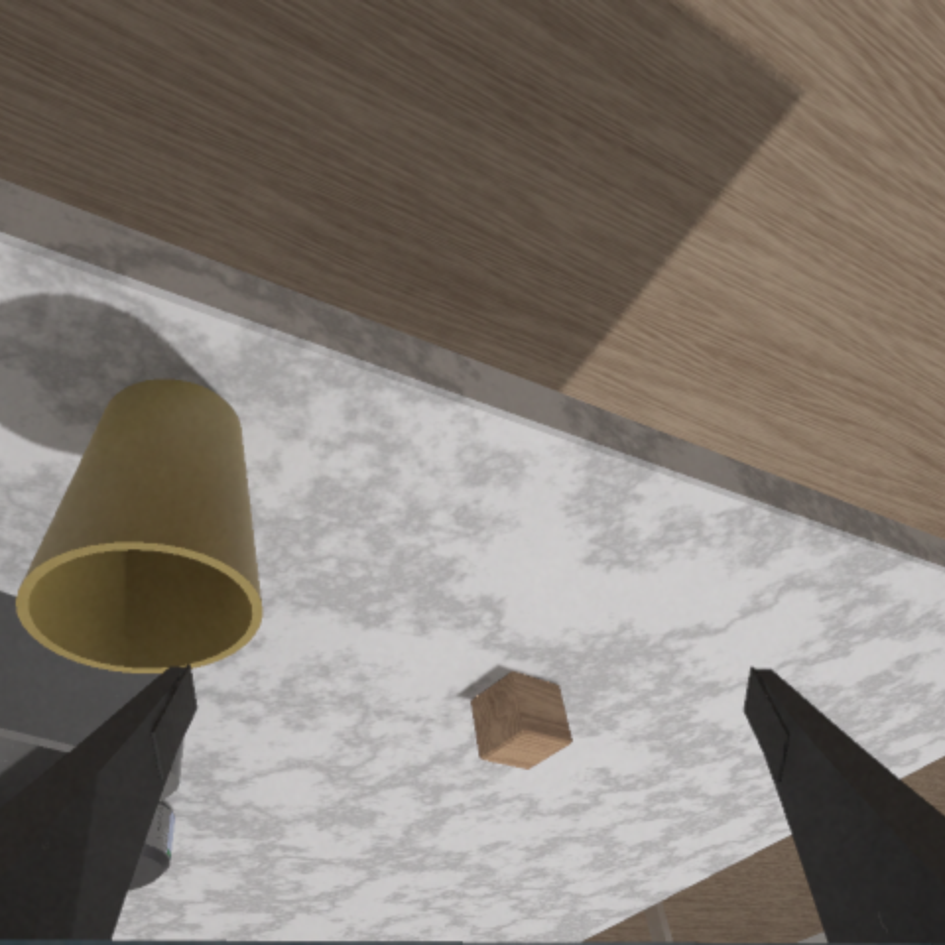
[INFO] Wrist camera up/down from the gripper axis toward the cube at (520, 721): down
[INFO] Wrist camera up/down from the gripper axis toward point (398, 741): down
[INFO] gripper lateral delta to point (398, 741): 44 mm left
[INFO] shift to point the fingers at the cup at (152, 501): 87 mm left, then 7 mm up
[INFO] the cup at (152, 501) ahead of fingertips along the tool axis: 72 mm
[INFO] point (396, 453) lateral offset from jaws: 29 mm left
